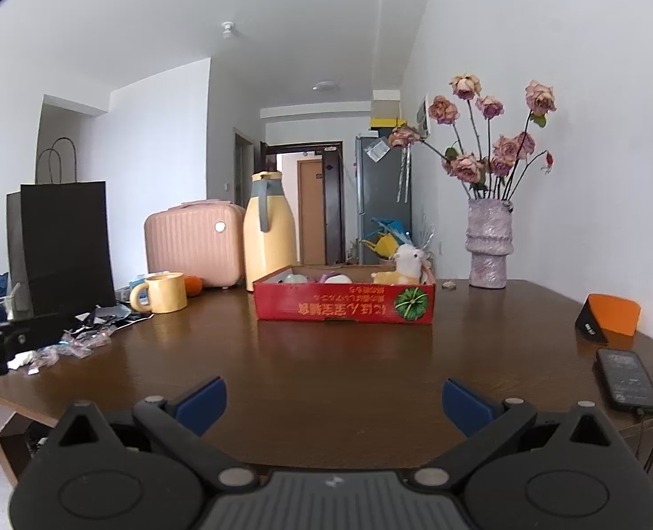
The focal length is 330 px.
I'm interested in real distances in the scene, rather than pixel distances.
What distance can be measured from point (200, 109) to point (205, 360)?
10.541ft

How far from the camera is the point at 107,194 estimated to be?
10.141 ft

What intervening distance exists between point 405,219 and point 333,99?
2303 mm

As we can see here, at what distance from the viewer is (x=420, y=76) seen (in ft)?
8.035

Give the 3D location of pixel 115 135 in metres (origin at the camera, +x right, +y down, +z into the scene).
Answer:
(-2.351, -1.524, 2.999)

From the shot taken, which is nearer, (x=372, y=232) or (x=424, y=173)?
(x=424, y=173)

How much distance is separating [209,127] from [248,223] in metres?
2.740

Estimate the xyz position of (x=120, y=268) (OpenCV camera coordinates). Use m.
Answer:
(-2.288, -0.020, 3.193)

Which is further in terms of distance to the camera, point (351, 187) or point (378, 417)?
point (351, 187)

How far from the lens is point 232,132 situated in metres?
3.676

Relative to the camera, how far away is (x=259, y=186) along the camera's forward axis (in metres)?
0.788

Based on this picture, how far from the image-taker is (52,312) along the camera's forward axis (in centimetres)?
52.3

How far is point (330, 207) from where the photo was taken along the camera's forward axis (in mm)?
5117

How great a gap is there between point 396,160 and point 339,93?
5.350 feet

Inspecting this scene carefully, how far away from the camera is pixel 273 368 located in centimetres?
40.6

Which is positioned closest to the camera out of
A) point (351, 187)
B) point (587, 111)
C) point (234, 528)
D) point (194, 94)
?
point (234, 528)

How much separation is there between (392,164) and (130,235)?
2.862 m

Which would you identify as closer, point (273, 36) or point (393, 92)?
point (273, 36)

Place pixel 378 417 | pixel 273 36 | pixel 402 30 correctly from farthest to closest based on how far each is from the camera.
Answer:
pixel 273 36 > pixel 402 30 > pixel 378 417

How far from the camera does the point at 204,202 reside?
943mm

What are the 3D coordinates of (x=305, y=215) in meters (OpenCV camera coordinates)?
(-0.349, -0.802, 5.396)

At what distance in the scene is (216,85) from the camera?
10.162 feet

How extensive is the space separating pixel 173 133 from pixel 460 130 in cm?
271.0
